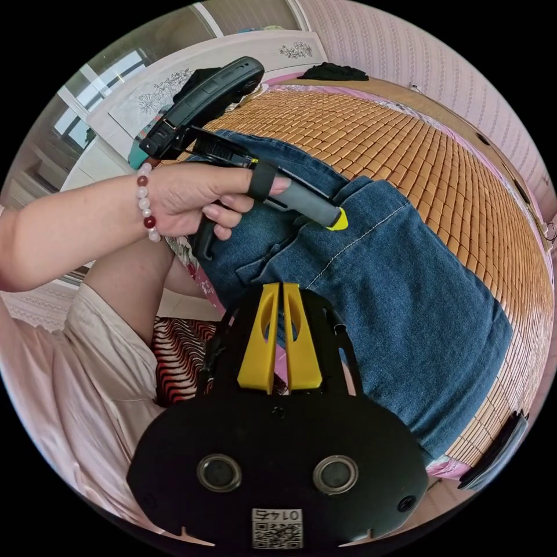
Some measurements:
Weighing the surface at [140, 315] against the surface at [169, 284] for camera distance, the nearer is the surface at [140, 315].
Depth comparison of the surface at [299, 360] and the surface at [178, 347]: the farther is the surface at [178, 347].
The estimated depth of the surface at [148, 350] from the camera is 22 centimeters.
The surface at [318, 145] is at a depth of 27 centimeters.
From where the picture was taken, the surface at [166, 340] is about 26 centimeters away.
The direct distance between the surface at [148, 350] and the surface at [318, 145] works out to 53 centimeters.
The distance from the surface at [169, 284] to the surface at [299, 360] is 50 centimeters.
